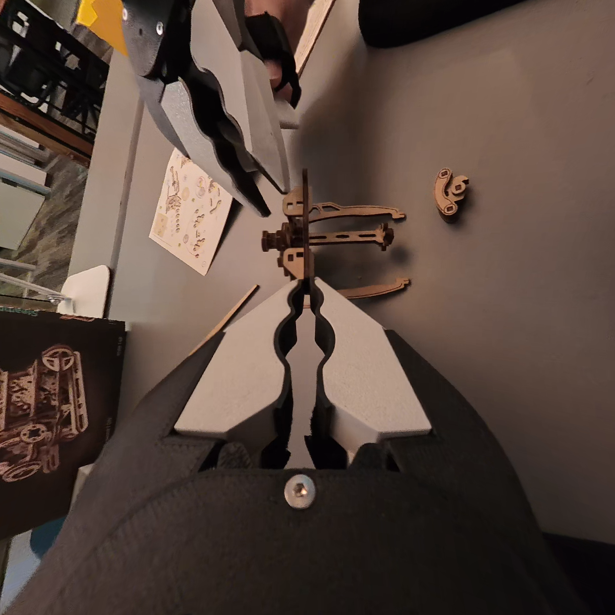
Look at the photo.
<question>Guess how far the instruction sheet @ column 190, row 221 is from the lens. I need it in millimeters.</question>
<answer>~304 millimeters</answer>
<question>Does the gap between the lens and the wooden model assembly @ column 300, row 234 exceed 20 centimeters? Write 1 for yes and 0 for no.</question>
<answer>0</answer>
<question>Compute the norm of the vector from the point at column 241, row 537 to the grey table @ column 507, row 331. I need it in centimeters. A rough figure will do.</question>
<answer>~15 centimeters</answer>
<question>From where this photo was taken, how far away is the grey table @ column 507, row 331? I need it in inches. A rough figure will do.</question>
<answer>~6 inches</answer>
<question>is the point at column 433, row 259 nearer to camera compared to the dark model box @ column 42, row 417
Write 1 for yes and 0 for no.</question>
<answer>1</answer>
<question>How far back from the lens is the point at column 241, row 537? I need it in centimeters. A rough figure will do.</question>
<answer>~4 centimeters</answer>
